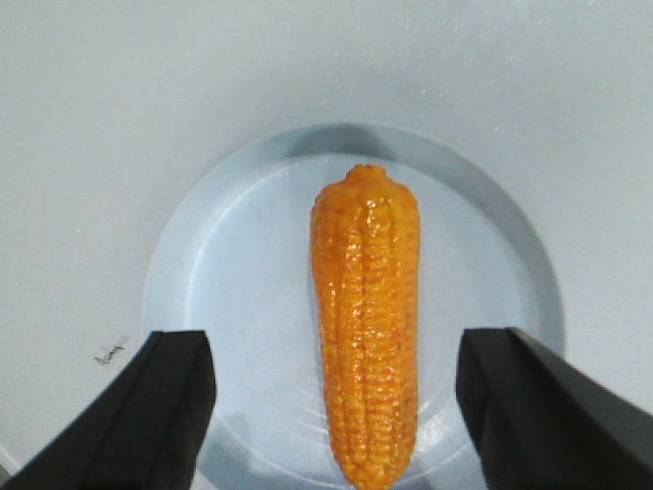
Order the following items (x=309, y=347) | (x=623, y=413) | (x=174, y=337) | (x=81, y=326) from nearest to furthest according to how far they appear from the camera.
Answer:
(x=623, y=413), (x=174, y=337), (x=309, y=347), (x=81, y=326)

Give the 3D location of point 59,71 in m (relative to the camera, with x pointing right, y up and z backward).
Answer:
(-0.129, 0.079, -0.249)

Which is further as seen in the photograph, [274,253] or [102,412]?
[274,253]

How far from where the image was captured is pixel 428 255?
0.746ft

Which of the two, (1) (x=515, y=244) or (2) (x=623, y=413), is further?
(1) (x=515, y=244)

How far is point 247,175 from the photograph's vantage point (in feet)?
0.752

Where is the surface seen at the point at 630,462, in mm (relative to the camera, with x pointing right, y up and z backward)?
(41, -31, -67)

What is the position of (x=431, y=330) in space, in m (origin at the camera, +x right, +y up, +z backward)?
(0.049, -0.044, -0.230)

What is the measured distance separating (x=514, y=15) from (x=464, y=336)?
0.163m

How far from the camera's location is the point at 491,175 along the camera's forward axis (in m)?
0.221

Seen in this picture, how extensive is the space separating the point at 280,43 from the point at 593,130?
14.1 centimetres

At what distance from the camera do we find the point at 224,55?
23.5cm

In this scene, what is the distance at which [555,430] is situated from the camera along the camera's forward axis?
0.267ft

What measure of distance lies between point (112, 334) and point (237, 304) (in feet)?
0.227

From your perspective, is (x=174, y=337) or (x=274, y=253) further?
(x=274, y=253)

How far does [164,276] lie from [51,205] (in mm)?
74

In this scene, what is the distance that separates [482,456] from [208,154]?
0.185 metres

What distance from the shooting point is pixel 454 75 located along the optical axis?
0.220 m

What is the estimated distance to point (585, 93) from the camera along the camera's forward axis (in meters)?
0.213

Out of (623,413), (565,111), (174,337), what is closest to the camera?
(623,413)

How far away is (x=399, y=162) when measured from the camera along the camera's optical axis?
0.741 ft

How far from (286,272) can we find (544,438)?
0.167 metres

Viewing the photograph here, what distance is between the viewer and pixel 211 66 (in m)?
0.237
